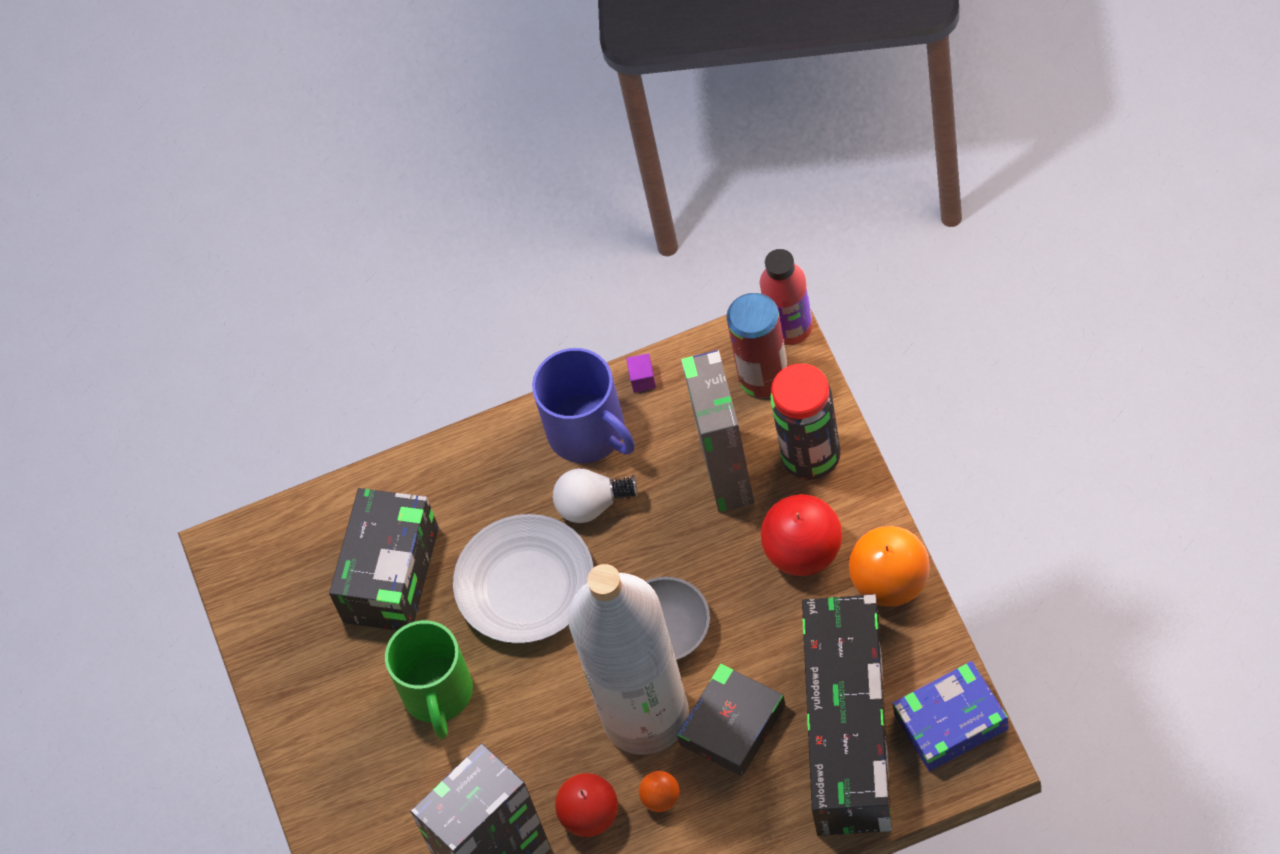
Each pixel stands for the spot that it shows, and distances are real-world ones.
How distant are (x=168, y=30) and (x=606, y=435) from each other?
1.556 metres

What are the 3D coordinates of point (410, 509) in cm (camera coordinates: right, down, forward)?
(-23.3, 8.4, 336.7)

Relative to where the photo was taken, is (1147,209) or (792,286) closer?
(792,286)

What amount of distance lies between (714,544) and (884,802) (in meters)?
0.365

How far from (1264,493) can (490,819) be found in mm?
1439

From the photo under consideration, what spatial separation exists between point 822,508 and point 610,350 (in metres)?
1.101

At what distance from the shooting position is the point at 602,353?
437.8 cm

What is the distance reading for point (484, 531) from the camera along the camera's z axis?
11.152ft

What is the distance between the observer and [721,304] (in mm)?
4391

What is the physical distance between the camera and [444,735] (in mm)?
3273

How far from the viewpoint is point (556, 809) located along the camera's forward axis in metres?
3.227

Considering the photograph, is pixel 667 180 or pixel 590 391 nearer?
pixel 590 391

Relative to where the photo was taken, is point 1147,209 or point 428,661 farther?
point 1147,209

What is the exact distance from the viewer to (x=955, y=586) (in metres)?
4.154

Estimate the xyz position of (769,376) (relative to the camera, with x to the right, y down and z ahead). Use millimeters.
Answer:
(133, -52, 3418)

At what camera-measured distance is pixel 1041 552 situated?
416.2 centimetres

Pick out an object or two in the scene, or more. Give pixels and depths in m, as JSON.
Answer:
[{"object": "jar", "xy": [805, 422], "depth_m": 3.295}, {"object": "box", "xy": [718, 430], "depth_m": 3.254}]

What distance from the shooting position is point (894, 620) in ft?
10.895
